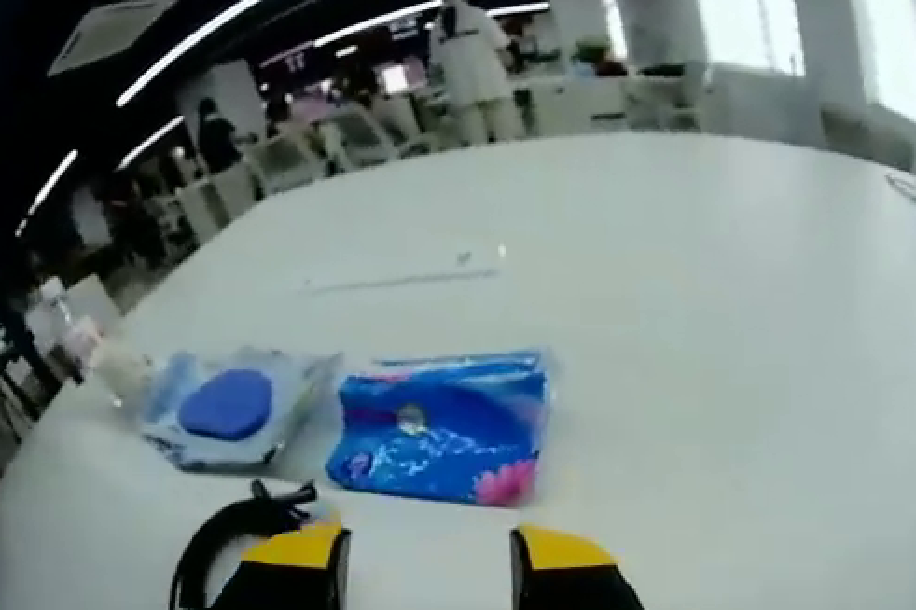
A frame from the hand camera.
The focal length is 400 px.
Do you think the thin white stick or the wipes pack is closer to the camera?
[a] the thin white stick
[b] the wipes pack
b
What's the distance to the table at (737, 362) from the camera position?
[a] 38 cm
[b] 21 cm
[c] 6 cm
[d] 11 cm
b
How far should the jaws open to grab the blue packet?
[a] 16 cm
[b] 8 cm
b
